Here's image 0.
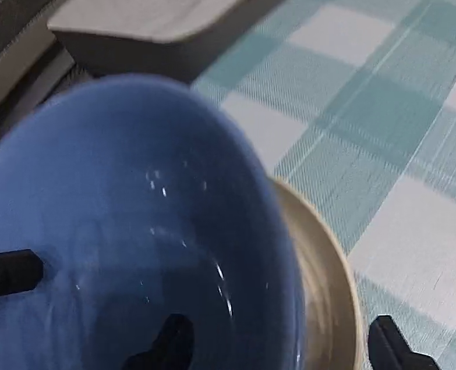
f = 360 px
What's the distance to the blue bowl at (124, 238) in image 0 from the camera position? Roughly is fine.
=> 160 mm
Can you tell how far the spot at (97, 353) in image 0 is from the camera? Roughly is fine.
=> 148 mm
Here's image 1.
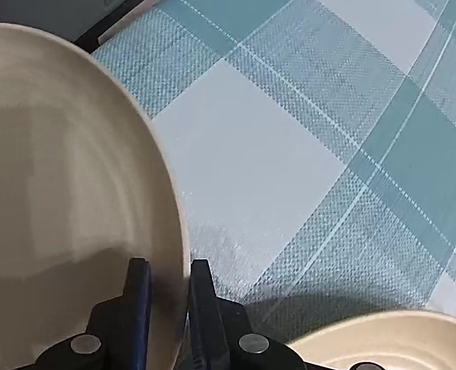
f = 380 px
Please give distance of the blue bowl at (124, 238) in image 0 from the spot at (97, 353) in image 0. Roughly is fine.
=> 57 mm
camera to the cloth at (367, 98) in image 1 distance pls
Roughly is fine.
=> 182 mm
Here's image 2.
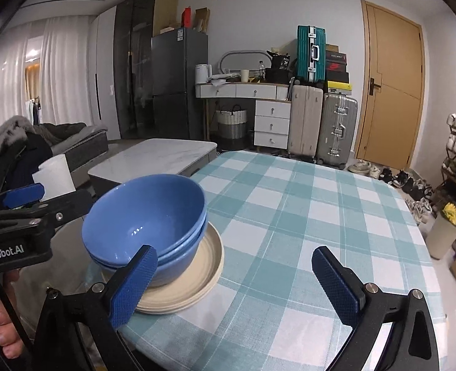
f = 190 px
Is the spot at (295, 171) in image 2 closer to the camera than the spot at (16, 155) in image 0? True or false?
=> False
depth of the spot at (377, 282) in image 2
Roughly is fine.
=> 222 mm
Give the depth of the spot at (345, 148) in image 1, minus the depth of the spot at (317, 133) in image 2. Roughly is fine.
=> -1472 mm
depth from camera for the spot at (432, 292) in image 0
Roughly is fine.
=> 173 mm
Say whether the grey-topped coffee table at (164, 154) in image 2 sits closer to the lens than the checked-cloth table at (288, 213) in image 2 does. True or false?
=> False
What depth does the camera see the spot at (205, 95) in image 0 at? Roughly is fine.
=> 304 mm
